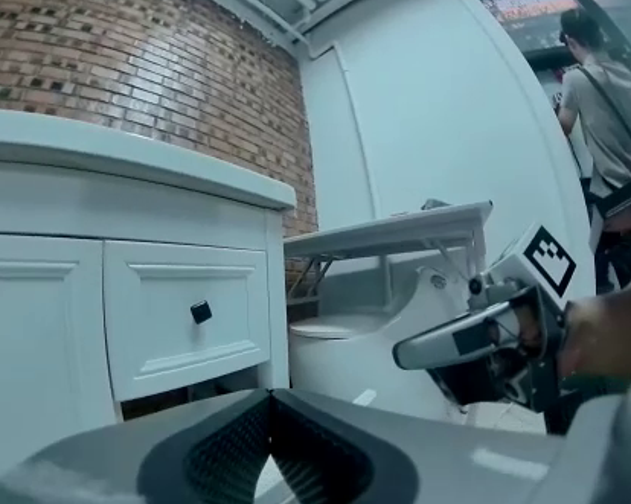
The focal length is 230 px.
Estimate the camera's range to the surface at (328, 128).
Approx. 147.5 cm
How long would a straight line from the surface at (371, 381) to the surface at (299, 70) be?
Approx. 212.4 cm
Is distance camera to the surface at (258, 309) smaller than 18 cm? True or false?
False
